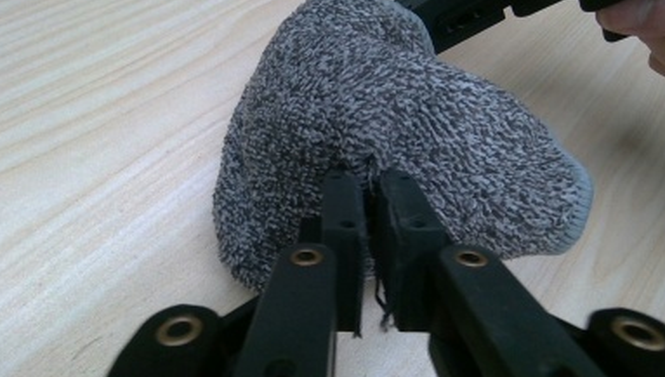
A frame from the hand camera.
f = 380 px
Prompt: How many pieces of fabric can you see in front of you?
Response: There is one piece of fabric.

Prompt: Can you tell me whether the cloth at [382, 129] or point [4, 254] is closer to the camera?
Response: the cloth at [382, 129]

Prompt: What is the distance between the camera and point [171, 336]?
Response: approximately 58 millimeters

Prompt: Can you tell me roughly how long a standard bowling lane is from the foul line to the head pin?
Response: About 18 metres (60 feet)

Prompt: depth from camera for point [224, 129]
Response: approximately 161 millimeters

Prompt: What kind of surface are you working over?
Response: A light wood-grain tabletop

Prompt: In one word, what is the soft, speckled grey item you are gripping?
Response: Cloth

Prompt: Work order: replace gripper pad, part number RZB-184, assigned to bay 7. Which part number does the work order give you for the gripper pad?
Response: The part number for the gripper pad is RZB-184.

